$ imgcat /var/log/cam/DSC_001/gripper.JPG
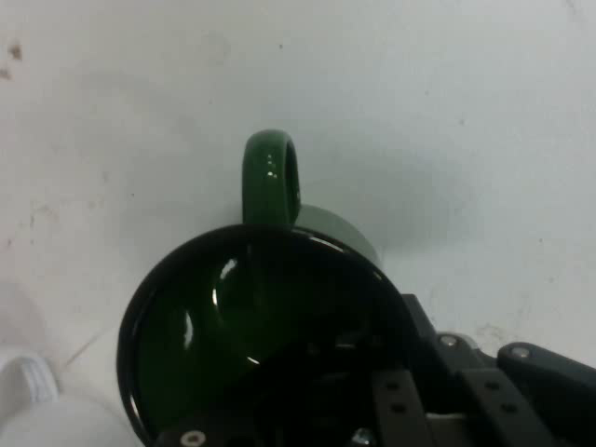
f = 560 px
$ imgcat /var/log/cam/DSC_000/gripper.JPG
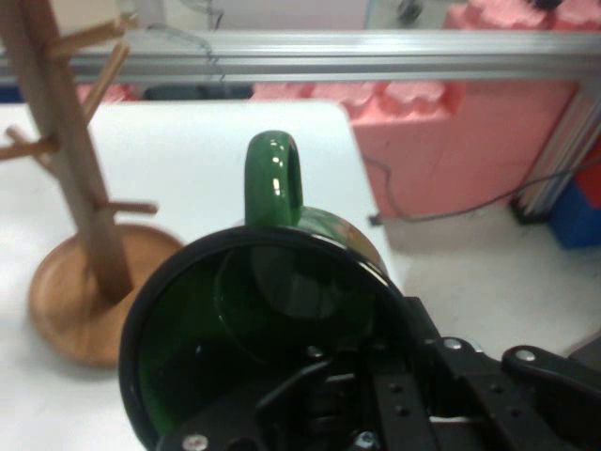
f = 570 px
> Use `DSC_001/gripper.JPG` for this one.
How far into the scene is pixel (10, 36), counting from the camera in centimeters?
about 26.6 centimetres
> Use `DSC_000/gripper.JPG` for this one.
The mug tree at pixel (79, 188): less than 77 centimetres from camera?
yes
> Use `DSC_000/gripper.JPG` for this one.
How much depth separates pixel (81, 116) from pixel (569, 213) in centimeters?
about 97.7 centimetres
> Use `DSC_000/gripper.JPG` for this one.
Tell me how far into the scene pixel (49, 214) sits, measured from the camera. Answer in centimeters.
about 58.0 centimetres
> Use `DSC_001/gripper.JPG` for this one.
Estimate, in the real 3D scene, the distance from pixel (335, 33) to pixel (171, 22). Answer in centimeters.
about 7.4 centimetres
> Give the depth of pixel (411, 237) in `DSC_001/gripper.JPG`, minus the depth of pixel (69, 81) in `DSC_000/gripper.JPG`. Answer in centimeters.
-8.0 centimetres
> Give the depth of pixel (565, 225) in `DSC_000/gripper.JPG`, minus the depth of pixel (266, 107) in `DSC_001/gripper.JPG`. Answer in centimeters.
109.6 centimetres
